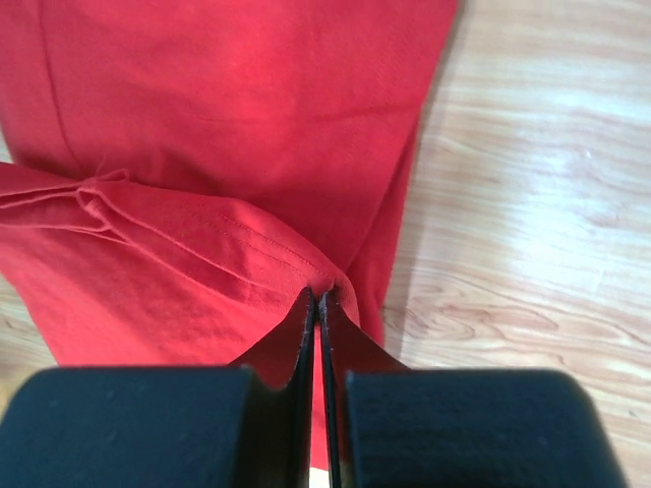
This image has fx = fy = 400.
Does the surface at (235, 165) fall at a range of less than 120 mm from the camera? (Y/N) N
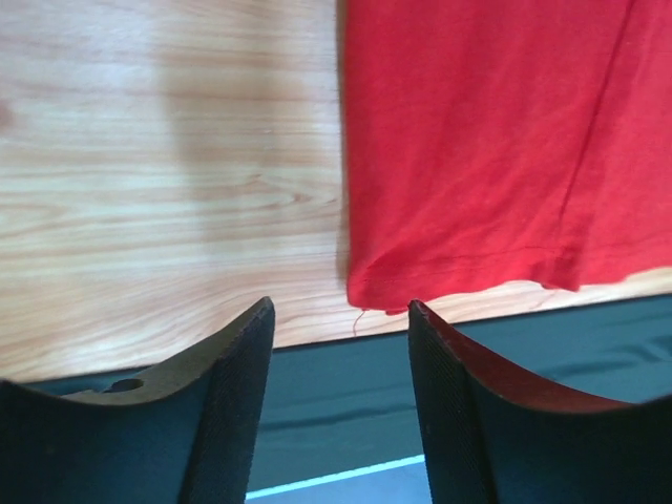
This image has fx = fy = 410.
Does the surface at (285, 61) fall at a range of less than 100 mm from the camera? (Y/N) N
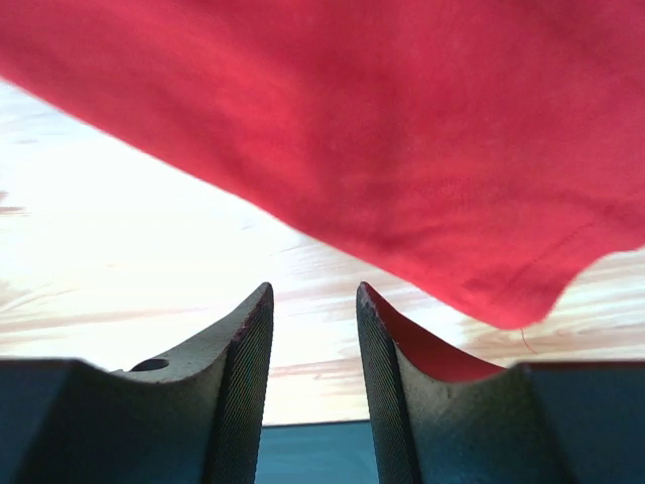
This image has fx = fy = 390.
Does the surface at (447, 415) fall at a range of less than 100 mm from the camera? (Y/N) Y
